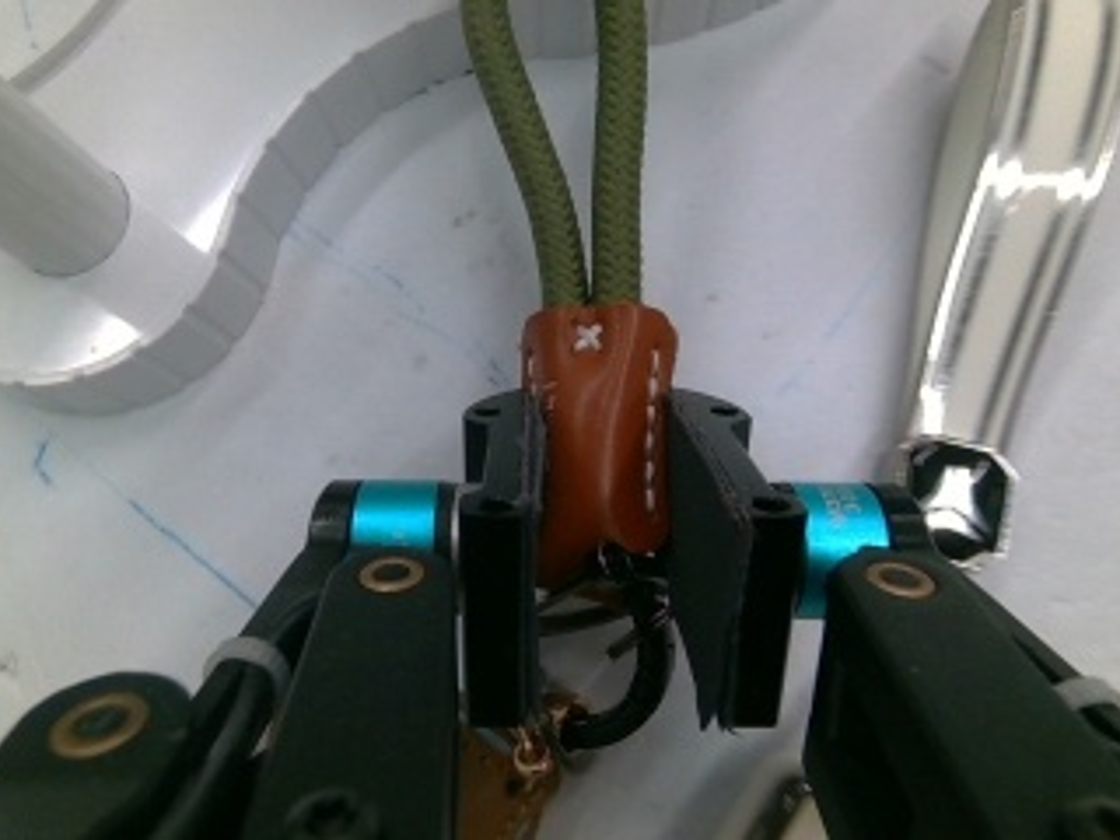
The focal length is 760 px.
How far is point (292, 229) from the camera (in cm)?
13.3
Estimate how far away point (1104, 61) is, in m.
0.106
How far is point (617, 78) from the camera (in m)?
0.098
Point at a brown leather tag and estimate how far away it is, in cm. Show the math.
Position in the image: (593, 348)
Opposite edges: (598, 306), (598, 547)
Size in the image = 547 - 306 = 241 px
Actual size ≈ 3.0 cm
Distance = focal length · actual size / size in the image = 760 · 3.0 / 241 = 9.5 cm
